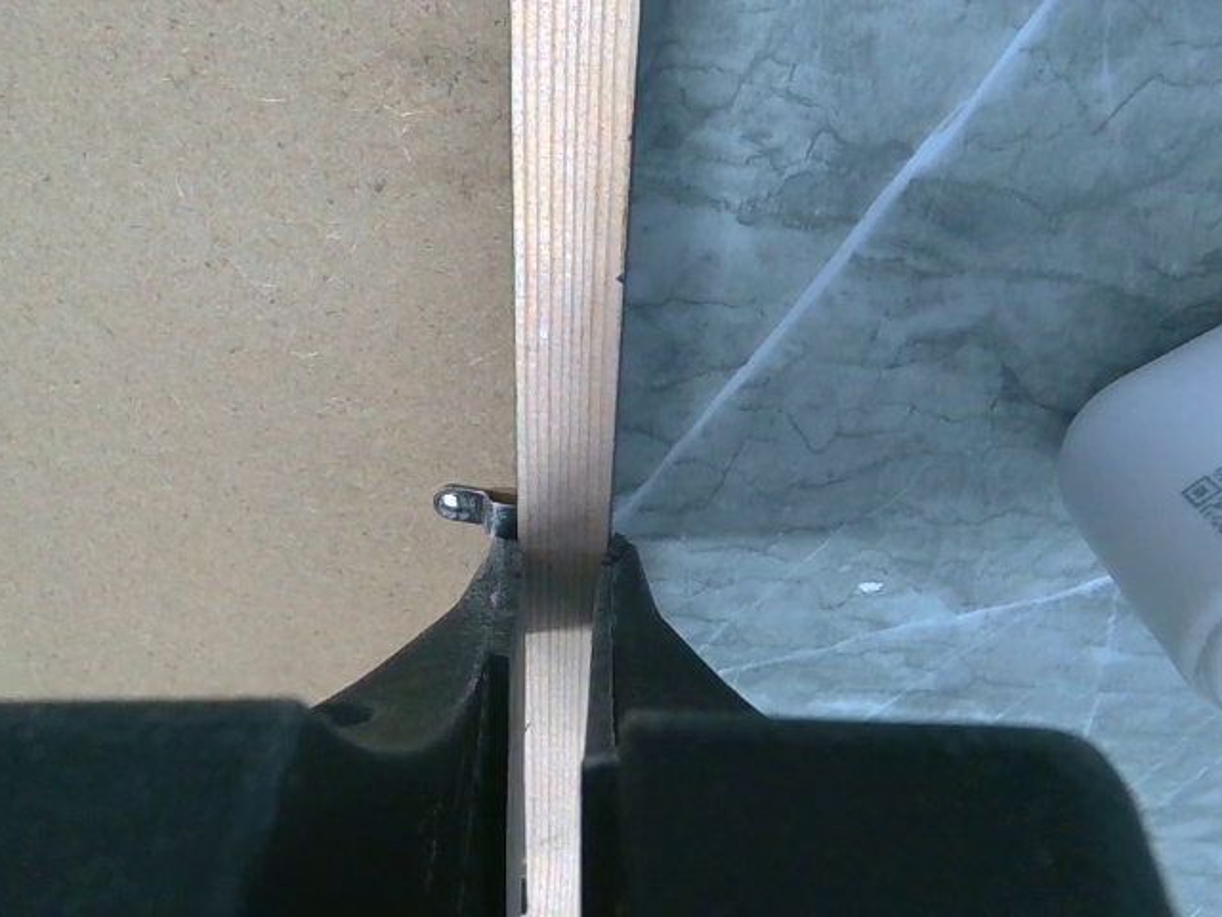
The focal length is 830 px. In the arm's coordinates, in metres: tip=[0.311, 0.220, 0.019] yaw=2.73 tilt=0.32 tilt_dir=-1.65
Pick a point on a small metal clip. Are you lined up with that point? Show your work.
Small metal clip: pixel (464, 505)
Spot straight below the gripper: (574, 533)
Gap right in the picture ≈ -0.019 m
Gap up in the picture ≈ 0.008 m
Picture right, in the arm's axes = (cos(yaw), sin(yaw)) = (cos(2.73), sin(2.73)) = (-0.916, 0.400)
Picture up, in the arm's axes = (-sin(yaw), cos(yaw)) = (-0.400, -0.916)
Move = gap right * picture right + gap up * picture up = -0.019 * (-0.916, 0.400) + 0.008 * (-0.400, -0.916) = (0.014, -0.015) m
Goal = tip + move = (0.311, 0.220) + (0.014, -0.015) = (0.325, 0.205) m
Length of the move = sqrt(0.014^2 + (-0.015)^2) = 0.021 m
Lined up (within 0.02 m)? 0.021 >= 0.02, so no
